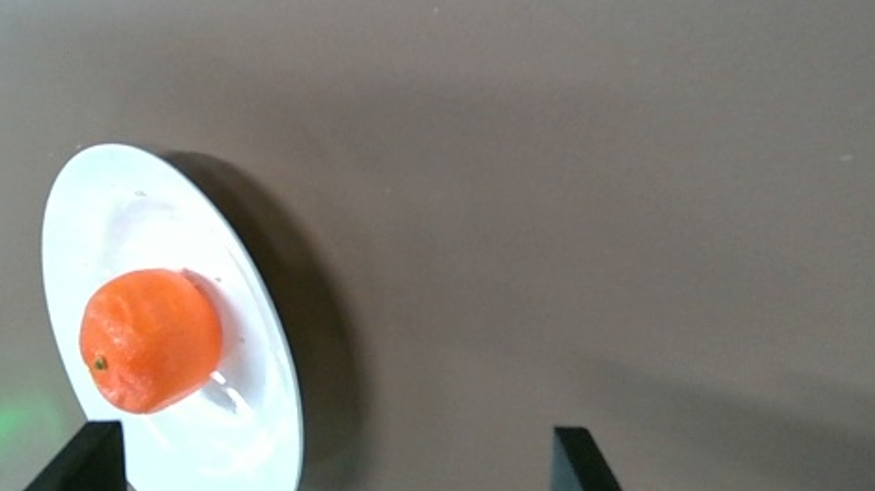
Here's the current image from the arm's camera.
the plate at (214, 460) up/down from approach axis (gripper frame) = 0.125 meters down
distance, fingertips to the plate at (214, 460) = 0.272 meters
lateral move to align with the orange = 0.102 meters to the left
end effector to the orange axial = 0.181 meters
